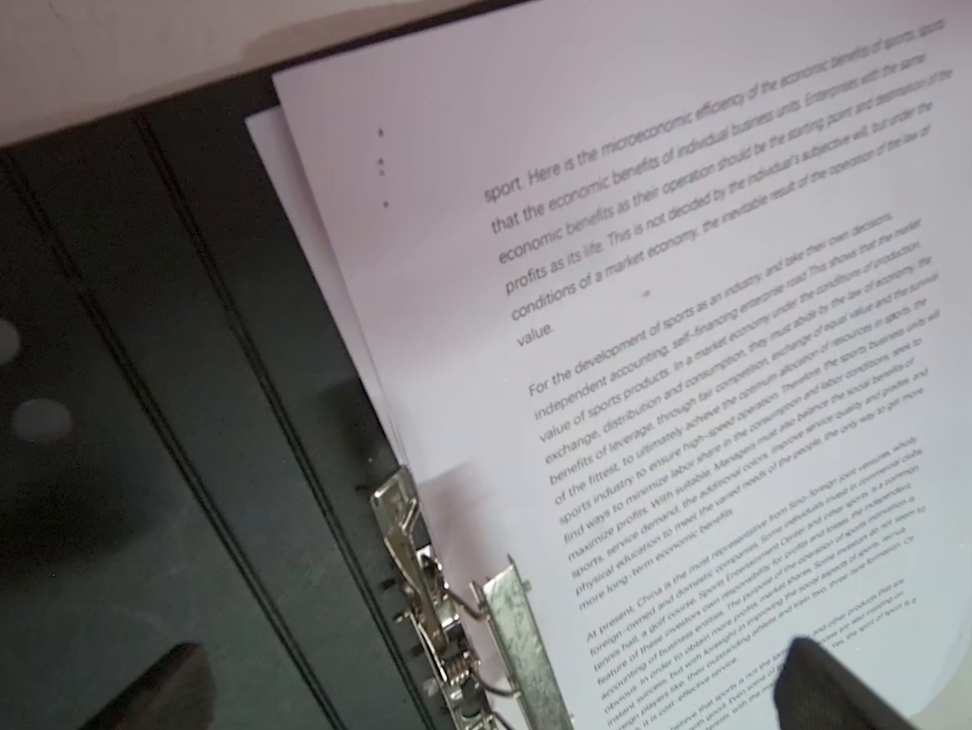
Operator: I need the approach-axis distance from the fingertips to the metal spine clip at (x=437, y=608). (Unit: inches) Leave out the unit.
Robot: 1.7
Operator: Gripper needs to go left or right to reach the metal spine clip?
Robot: left
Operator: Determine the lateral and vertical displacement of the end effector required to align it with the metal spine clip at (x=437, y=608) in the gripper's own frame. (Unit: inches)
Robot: left by 0.4, down by 1.3
